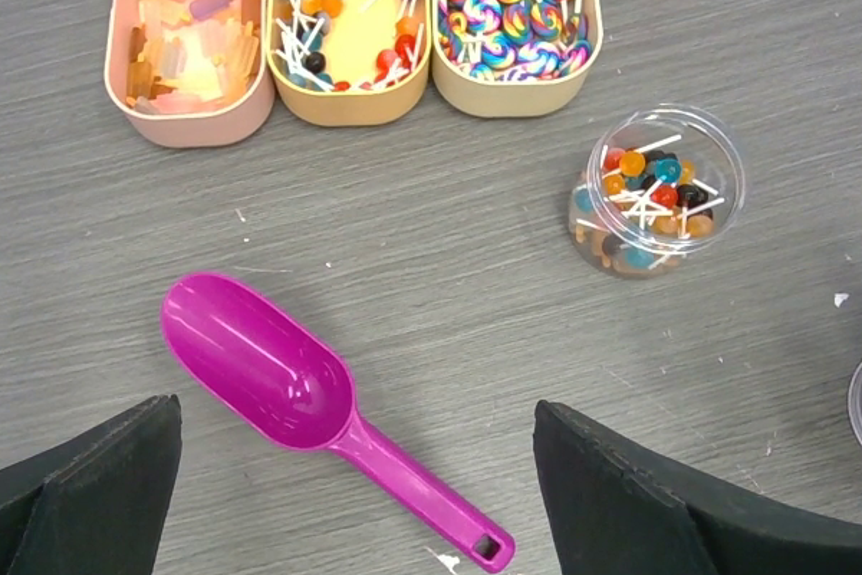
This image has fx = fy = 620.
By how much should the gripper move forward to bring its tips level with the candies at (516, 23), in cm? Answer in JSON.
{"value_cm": 33.1}
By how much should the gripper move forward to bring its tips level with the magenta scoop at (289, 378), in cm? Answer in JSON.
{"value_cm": 12.6}
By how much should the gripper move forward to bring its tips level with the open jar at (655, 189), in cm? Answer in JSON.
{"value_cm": 21.0}
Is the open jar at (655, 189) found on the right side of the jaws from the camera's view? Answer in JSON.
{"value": true}
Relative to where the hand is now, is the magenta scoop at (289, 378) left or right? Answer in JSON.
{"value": "left"}
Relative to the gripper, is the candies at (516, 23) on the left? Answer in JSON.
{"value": false}
